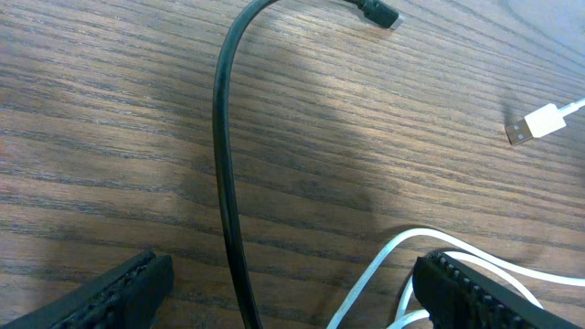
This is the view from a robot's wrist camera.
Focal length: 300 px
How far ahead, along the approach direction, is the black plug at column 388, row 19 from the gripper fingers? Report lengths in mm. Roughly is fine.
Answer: 121 mm
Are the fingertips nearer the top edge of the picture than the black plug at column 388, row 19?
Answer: no
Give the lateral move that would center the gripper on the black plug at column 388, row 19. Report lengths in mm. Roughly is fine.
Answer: 55 mm right
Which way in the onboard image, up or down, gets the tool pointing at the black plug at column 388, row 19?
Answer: up
